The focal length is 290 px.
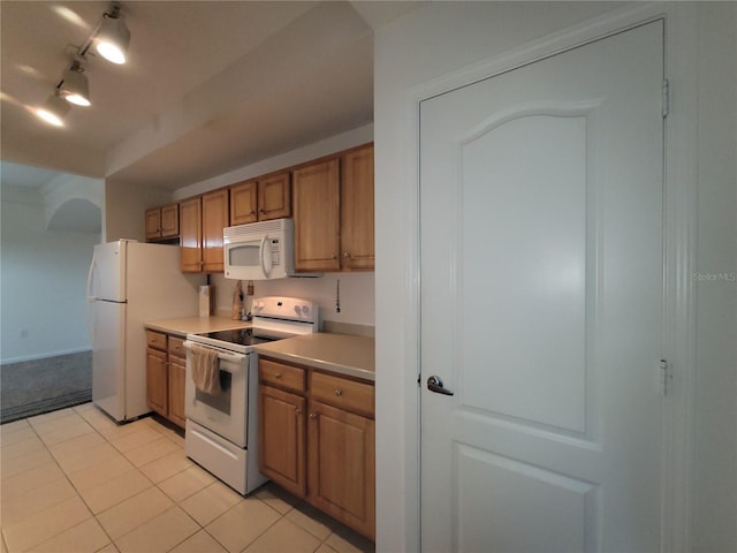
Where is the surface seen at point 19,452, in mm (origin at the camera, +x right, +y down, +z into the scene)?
(-2656, 1335, 2221)

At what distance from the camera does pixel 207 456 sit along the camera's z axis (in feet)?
6.48

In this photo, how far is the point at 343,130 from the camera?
214 cm

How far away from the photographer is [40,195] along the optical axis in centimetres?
458

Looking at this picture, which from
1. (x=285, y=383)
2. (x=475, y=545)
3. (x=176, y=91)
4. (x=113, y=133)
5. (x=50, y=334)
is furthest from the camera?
(x=50, y=334)

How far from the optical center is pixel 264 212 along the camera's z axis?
2277 millimetres

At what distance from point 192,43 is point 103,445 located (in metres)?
2.96

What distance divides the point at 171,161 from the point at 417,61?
8.18 ft

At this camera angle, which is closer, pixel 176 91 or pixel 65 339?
pixel 176 91

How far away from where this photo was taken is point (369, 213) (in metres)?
1.74

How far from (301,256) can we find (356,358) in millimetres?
884

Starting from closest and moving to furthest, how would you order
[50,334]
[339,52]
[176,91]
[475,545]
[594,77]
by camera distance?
[594,77], [475,545], [339,52], [176,91], [50,334]

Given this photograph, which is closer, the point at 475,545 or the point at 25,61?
the point at 475,545

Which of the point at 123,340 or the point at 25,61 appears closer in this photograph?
the point at 25,61

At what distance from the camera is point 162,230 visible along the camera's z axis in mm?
3150

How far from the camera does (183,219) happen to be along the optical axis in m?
2.96

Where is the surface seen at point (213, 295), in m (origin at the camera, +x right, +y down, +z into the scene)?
(-1.72, 0.21, 3.25)

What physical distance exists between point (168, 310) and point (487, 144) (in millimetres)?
3268

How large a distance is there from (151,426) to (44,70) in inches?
109

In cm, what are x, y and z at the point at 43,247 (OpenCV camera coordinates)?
(-524, -47, 471)

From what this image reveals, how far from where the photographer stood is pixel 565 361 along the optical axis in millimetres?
884

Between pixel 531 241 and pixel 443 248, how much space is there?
0.28 metres

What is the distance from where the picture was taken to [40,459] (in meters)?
2.14
